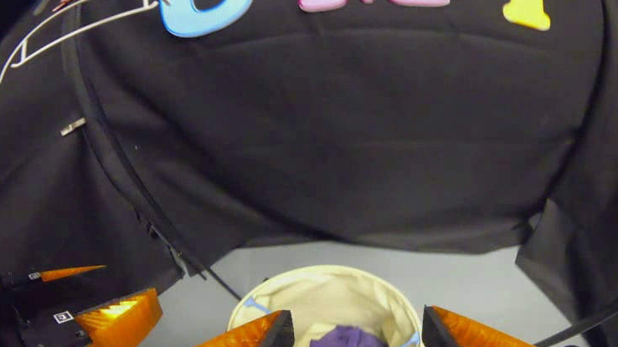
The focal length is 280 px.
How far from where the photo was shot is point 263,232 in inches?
40.90

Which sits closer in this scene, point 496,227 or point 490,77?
point 490,77

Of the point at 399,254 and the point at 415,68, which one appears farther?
the point at 399,254

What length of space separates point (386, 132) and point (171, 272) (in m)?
1.202

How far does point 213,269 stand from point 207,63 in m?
1.020

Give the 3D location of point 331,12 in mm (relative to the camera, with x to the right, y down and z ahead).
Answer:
(29, -405, 485)

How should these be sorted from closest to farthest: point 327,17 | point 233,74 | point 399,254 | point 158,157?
point 327,17 < point 233,74 < point 158,157 < point 399,254

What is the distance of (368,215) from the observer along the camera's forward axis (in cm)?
85.2

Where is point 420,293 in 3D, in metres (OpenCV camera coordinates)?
(0.435, 0.546, 0.895)

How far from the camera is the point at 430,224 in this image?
33.72 inches

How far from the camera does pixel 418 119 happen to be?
2.001ft

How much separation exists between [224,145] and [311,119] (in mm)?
277

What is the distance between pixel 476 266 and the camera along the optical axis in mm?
908

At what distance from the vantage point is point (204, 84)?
2.094 ft

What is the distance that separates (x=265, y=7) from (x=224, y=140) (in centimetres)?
42.3

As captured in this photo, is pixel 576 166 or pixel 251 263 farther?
pixel 251 263

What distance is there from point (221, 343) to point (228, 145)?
0.701m

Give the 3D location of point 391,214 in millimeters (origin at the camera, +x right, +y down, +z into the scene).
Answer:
(271, 152, 838)

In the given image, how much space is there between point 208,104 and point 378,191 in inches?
22.43

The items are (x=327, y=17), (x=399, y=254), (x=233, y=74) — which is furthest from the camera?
(x=399, y=254)

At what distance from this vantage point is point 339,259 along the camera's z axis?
1.060 meters

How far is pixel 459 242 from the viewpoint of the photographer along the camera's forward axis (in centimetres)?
90.5

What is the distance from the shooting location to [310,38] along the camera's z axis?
53.1cm
